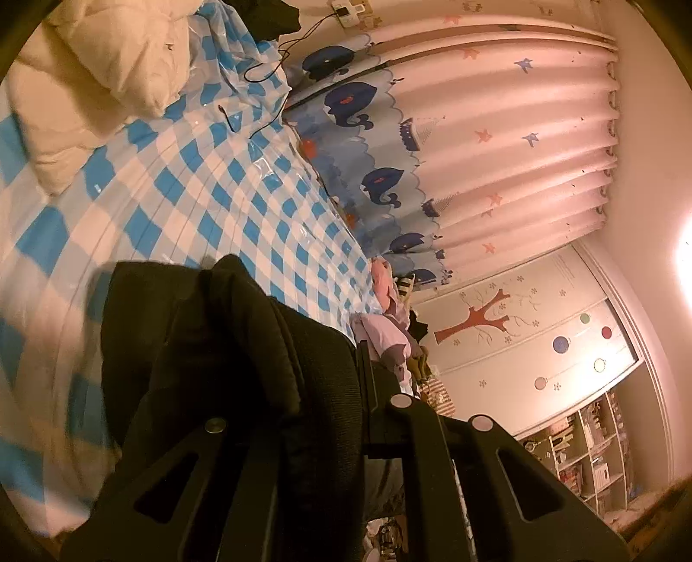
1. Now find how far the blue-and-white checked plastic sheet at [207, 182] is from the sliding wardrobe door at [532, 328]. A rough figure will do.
~214cm
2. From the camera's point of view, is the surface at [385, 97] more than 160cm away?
no
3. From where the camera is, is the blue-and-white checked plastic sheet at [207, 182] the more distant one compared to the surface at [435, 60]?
no
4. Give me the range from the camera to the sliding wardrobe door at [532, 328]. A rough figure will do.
163cm.
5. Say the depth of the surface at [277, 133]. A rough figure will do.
Estimated at 75cm.
